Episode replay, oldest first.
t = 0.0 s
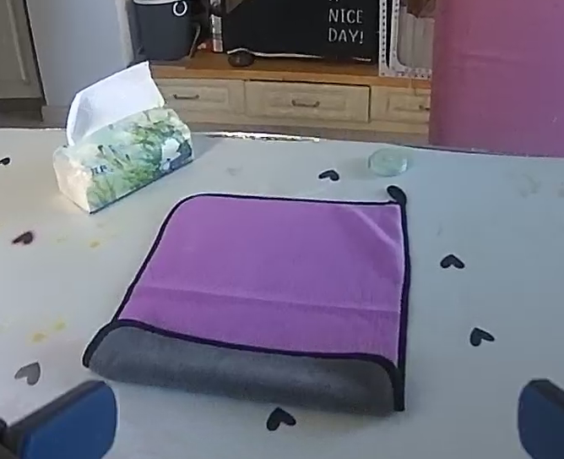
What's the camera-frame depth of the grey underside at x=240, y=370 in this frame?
55.5 centimetres.
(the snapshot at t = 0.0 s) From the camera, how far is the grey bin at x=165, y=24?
236.7 centimetres.
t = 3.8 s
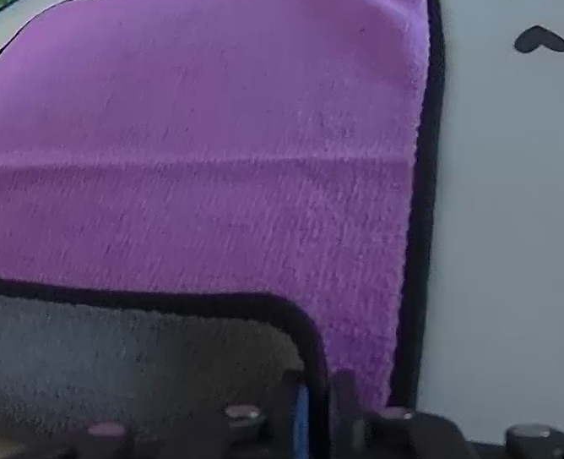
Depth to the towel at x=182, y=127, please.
27.8 centimetres.
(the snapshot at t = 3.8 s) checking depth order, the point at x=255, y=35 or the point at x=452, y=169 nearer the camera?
The point at x=452, y=169.
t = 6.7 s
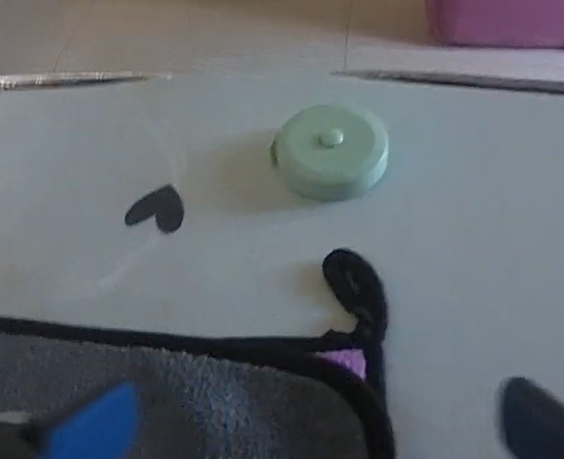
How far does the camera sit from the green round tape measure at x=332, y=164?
26.8 centimetres.
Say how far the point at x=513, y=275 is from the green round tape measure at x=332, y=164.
9.0 centimetres.
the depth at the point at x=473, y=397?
20.9 centimetres.
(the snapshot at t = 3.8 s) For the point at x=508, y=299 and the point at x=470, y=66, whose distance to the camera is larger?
The point at x=470, y=66.
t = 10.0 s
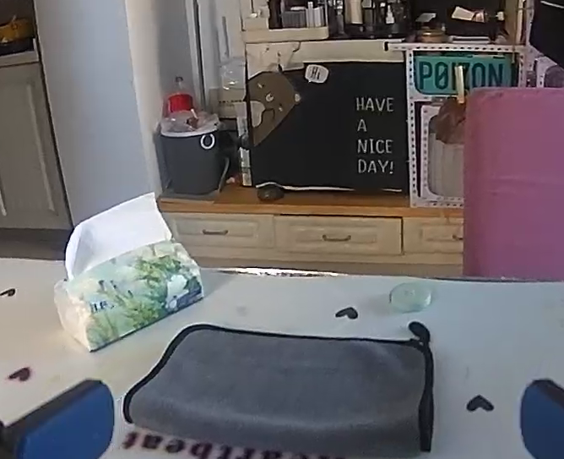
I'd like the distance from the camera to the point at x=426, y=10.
230.8 centimetres.
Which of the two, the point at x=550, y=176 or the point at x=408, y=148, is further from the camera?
The point at x=408, y=148.
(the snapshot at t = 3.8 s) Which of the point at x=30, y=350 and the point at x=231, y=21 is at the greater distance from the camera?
The point at x=231, y=21.
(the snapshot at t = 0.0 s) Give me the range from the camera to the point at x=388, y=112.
231.9 centimetres.
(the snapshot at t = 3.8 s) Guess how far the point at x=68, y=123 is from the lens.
30.5 centimetres.
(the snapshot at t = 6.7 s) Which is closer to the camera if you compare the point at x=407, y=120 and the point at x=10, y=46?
The point at x=407, y=120.
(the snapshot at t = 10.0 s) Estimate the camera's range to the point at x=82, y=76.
233.6 centimetres.
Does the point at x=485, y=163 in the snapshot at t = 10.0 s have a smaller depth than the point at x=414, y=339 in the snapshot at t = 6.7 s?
No.
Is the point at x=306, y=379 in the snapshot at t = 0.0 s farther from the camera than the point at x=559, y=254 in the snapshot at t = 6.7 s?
Yes.
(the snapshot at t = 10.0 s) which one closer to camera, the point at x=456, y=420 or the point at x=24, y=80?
The point at x=456, y=420.
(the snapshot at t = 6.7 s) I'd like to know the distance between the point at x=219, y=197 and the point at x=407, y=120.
9.7 centimetres.
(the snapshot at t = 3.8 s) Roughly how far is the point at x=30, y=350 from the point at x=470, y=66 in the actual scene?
21.6 centimetres.
